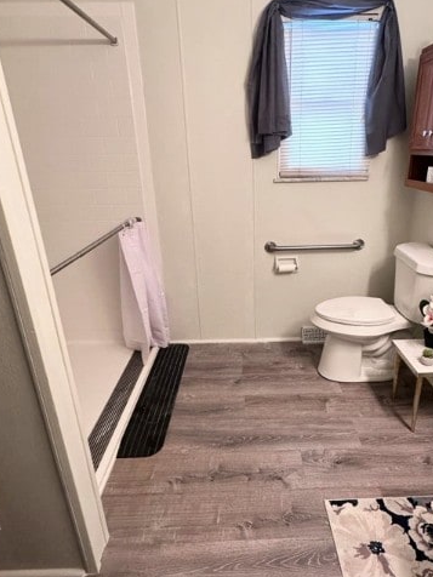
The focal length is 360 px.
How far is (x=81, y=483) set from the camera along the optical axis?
116 centimetres

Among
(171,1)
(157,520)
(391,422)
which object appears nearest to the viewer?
(157,520)

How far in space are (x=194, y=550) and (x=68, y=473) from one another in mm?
541

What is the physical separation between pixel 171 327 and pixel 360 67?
204 centimetres

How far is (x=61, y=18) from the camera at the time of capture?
216cm

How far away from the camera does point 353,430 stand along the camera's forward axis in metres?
1.70

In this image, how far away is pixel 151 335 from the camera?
2453 mm

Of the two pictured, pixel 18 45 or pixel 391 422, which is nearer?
pixel 391 422

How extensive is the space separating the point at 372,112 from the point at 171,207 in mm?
1334

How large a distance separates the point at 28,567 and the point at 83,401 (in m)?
0.87

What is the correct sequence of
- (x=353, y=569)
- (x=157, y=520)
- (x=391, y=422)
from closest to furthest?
(x=353, y=569) < (x=157, y=520) < (x=391, y=422)

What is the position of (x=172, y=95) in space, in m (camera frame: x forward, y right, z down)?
(2.19, -0.24, -1.13)

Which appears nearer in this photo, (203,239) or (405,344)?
(405,344)

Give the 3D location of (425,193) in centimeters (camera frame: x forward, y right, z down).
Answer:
(206, 127, -57)

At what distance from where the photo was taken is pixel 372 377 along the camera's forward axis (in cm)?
204

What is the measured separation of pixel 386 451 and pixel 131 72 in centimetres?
244

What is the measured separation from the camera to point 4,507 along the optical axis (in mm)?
1156

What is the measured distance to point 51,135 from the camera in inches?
93.0

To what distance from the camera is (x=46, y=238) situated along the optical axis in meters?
2.57

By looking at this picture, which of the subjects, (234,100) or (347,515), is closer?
(347,515)

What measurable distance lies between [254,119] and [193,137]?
38 centimetres

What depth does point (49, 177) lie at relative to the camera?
244cm

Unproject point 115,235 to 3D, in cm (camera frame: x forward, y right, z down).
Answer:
(238, -62, -33)
